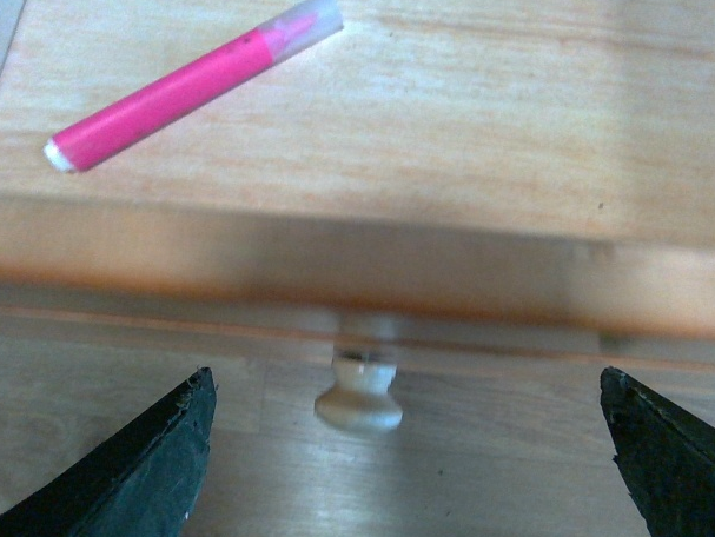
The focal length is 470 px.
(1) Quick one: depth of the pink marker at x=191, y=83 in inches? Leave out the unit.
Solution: 7.1
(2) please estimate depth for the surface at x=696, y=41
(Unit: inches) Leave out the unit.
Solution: 7.7
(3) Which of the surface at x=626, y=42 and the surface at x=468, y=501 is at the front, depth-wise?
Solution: surface at x=626, y=42
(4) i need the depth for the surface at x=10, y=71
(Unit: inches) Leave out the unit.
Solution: 7.8
